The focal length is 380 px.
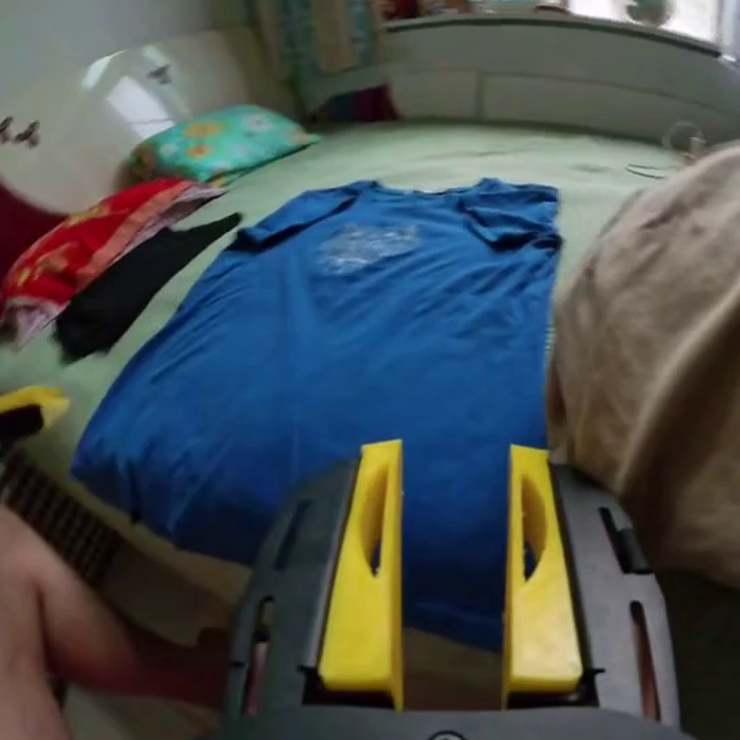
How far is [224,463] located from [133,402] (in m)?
0.213

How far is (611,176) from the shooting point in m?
0.769

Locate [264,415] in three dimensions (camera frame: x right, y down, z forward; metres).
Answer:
(-0.098, 0.038, 0.354)

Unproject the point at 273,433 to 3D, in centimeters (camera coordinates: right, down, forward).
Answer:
(-8.5, 5.2, 33.4)

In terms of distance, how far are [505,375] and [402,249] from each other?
0.997 feet

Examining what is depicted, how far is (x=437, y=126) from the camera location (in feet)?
4.922

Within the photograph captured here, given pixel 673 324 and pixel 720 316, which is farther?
pixel 673 324

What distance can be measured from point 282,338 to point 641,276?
1.205ft

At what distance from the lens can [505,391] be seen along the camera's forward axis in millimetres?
294

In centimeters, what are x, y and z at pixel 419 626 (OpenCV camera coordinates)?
(2.5, 16.4, 21.0)

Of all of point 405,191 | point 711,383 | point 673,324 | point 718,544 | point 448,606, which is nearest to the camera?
point 718,544

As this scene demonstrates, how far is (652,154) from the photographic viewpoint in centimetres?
101.0

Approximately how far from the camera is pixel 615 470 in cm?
12.7

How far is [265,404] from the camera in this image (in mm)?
364

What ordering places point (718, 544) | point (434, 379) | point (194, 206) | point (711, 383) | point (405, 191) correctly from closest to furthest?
point (718, 544), point (711, 383), point (434, 379), point (405, 191), point (194, 206)

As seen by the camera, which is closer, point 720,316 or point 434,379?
point 720,316

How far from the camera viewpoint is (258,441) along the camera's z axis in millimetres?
334

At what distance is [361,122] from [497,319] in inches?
75.17

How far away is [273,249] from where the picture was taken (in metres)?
0.643

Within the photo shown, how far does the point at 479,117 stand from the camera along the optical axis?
1612 millimetres

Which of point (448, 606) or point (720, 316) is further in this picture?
point (448, 606)

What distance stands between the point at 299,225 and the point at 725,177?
2.050 ft

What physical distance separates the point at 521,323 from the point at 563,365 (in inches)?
6.88
